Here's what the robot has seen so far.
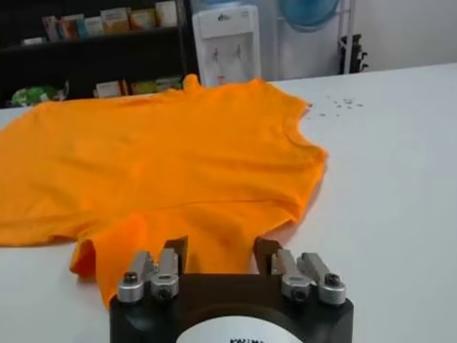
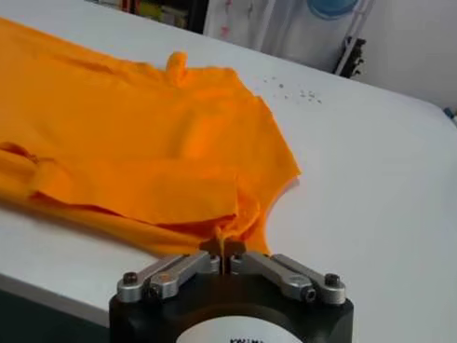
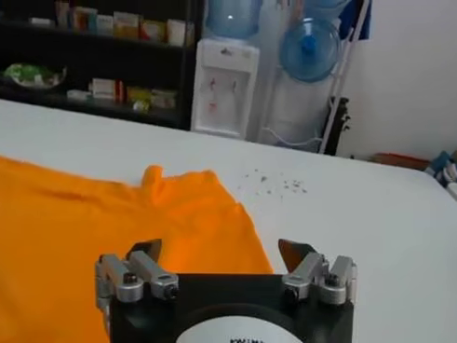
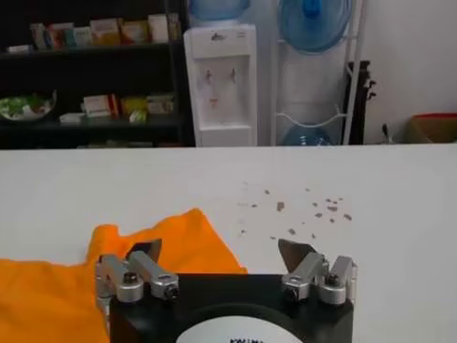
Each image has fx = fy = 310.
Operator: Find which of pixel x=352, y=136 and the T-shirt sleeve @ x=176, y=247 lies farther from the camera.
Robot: pixel x=352, y=136
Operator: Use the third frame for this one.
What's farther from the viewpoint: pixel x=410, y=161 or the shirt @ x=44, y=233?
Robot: pixel x=410, y=161
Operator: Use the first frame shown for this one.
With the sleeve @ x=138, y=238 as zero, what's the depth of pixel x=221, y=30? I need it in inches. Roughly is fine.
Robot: 45
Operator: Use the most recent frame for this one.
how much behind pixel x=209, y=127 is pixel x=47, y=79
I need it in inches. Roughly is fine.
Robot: 10
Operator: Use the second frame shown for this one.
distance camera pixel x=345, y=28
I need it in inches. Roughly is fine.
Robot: 68
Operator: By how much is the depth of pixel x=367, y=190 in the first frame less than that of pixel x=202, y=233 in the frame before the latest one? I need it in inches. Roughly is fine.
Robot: 4
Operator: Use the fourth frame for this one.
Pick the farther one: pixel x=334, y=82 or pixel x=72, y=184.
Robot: pixel x=334, y=82
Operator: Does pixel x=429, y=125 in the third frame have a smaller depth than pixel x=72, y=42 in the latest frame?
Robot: no
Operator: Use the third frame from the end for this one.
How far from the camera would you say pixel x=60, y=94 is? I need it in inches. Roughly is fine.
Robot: 14
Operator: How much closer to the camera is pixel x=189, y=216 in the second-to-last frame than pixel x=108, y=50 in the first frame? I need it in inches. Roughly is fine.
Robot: 53
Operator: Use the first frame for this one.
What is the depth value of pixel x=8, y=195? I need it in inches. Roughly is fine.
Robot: 13
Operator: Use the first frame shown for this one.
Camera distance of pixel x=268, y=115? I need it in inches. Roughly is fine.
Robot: 18
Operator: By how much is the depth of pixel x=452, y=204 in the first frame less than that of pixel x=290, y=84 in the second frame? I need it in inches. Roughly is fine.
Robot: 12
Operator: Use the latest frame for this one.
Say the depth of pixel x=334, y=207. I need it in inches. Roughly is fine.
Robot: 13
